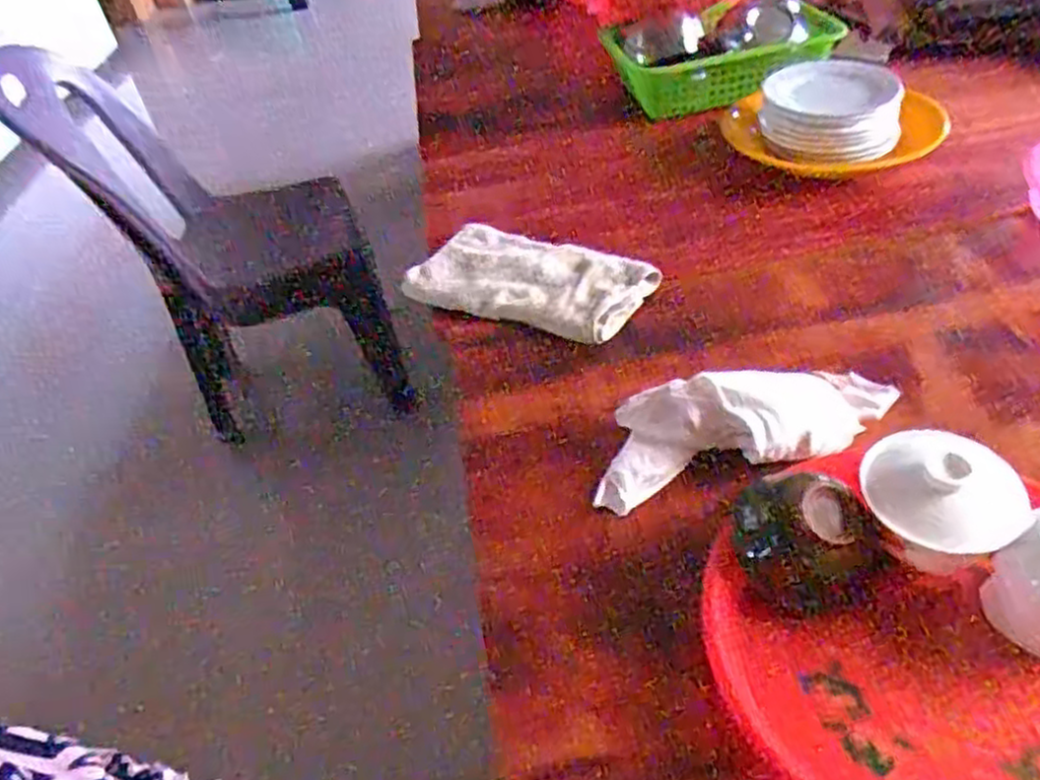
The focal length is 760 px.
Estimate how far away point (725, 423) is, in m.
0.531
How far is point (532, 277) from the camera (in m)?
0.741
